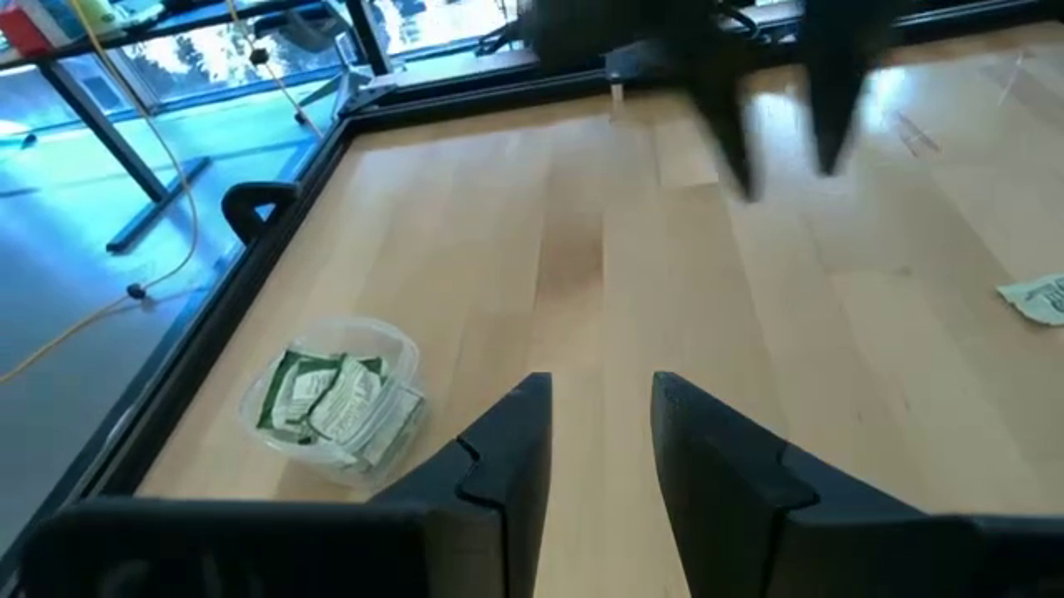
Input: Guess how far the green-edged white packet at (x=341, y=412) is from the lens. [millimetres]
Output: Maybe 271 mm.
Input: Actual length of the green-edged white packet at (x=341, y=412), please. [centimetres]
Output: close to 3.9 cm
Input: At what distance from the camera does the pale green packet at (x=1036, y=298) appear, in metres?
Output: 0.300 m, roughly.
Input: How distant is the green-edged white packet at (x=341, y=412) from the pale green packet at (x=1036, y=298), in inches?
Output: Looks like 15.2 in.
